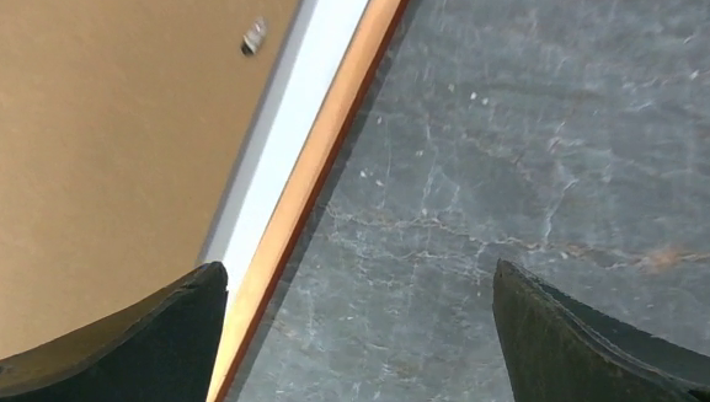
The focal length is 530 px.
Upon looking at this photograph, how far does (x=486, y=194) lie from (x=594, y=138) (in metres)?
0.07

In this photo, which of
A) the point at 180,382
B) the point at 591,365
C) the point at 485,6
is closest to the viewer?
the point at 591,365

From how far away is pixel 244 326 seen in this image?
11.20 inches

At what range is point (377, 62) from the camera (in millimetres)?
306

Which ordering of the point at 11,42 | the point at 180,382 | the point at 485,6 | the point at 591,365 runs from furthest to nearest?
the point at 485,6
the point at 11,42
the point at 180,382
the point at 591,365

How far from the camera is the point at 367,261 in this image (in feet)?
0.98

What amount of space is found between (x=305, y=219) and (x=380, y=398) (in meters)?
0.11

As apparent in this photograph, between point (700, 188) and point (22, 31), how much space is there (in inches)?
14.15

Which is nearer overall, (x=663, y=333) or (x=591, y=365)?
(x=591, y=365)

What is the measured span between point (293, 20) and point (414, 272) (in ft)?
0.52

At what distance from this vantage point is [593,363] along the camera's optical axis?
8.3cm

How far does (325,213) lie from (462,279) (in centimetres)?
8.6

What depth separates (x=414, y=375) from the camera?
11.38 inches

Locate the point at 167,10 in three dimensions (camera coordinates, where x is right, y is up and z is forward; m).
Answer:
(-0.099, 0.101, 0.285)

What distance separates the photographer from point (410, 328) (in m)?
0.29

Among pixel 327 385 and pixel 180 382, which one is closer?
pixel 180 382

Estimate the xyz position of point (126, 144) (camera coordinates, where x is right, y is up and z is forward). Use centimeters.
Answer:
(-11.9, 2.9, 27.8)

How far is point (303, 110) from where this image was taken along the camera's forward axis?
314 millimetres

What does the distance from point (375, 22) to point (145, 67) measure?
0.414ft

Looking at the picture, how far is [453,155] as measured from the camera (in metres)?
0.30

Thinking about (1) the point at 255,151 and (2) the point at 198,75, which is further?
(1) the point at 255,151

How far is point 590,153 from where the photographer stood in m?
0.29

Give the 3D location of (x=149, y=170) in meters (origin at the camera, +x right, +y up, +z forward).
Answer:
(-0.108, 0.016, 0.280)
